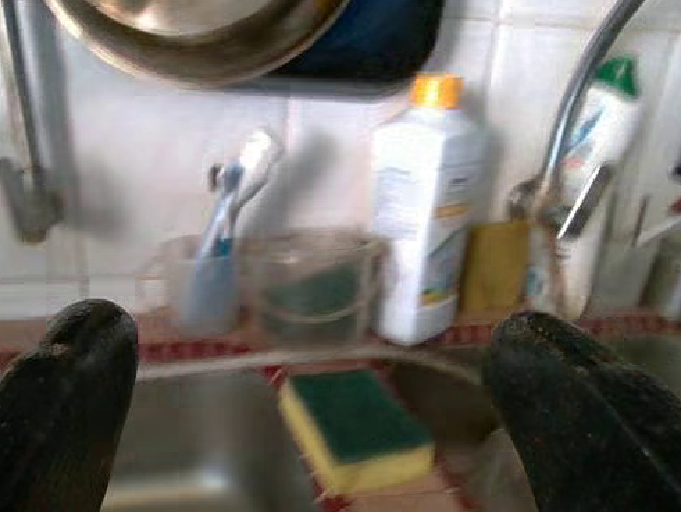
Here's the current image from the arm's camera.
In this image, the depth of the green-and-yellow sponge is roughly 34.7 centimeters.
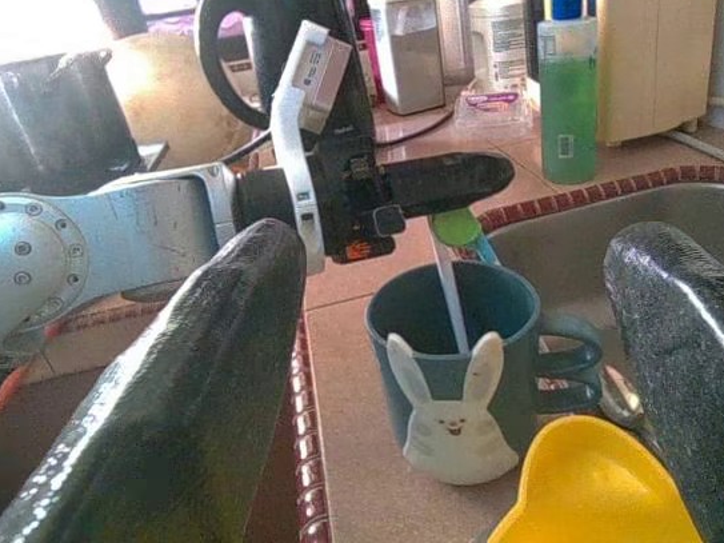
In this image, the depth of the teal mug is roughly 23.7 centimeters.
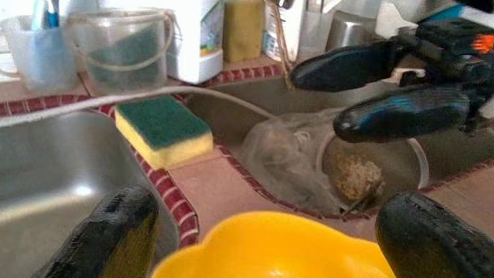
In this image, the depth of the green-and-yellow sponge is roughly 35.7 centimeters.
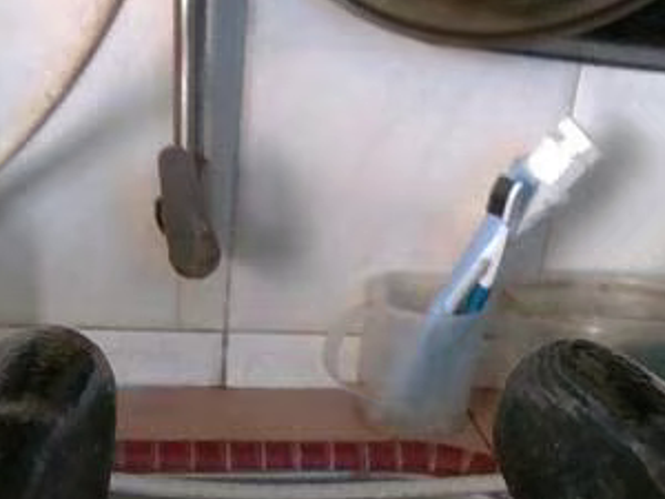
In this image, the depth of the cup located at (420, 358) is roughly 48.2 centimeters.
